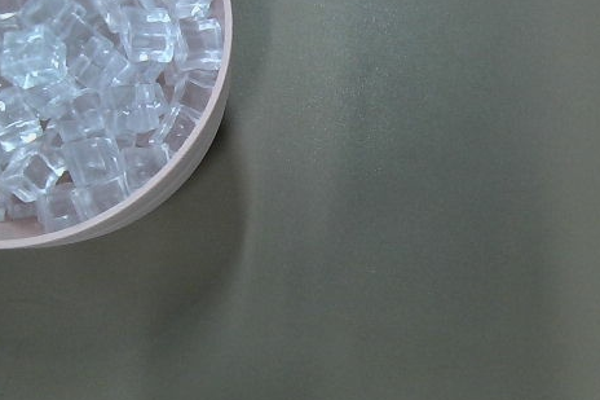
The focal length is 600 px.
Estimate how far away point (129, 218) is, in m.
0.286
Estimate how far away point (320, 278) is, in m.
0.348
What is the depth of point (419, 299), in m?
0.344
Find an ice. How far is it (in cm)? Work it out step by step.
Location: (32, 58)
Opposite edges: (0, 57), (65, 57)
Apparent span = 65 − 0 = 65 px
Physical span ≈ 3.1 cm
Distance from the camera = focal length × physical span ÷ apparent span = 600 × 3.1 ÷ 65 = 28.6 cm
